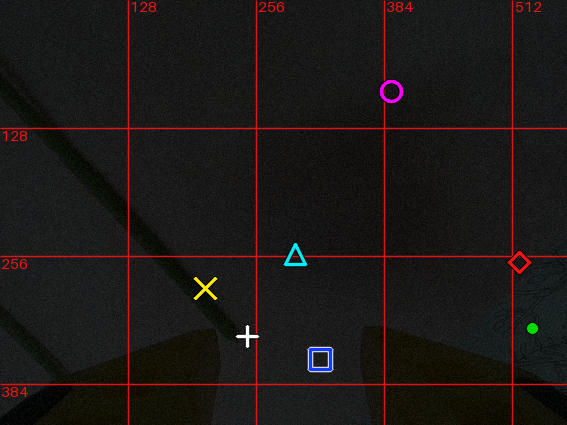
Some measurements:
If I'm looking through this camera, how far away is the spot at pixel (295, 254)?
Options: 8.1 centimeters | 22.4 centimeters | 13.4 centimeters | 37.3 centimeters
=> 13.4 centimeters
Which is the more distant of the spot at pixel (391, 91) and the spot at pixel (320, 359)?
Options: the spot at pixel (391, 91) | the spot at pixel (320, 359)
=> the spot at pixel (320, 359)
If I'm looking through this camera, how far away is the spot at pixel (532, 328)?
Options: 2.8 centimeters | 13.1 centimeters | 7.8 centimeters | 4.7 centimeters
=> 13.1 centimeters
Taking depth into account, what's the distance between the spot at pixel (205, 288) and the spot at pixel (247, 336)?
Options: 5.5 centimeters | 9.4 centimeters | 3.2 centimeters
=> 3.2 centimeters
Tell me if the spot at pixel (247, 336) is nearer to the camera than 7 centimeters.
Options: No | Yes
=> No
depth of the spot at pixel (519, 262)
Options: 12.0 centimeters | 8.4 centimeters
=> 12.0 centimeters
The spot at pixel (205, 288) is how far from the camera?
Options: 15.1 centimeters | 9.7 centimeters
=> 15.1 centimeters
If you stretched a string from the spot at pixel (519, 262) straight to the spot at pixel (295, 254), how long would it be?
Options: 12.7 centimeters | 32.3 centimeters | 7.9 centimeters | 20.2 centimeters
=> 7.9 centimeters
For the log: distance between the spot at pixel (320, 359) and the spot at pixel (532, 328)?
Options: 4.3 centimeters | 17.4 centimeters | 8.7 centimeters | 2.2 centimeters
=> 8.7 centimeters
